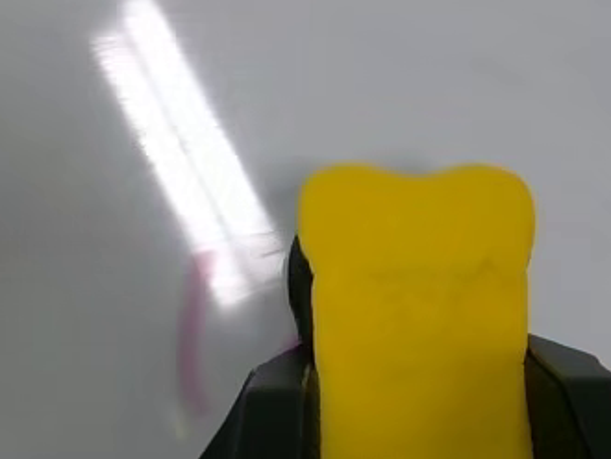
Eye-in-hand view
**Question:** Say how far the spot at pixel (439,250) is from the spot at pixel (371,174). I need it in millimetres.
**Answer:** 14 millimetres

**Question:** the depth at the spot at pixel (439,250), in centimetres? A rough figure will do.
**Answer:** 9 centimetres

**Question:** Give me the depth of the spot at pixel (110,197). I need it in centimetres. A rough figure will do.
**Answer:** 11 centimetres

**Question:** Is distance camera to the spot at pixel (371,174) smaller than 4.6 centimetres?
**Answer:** no

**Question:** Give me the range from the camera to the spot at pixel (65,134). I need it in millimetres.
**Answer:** 116 millimetres

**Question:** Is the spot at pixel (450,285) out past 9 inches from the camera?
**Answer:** no

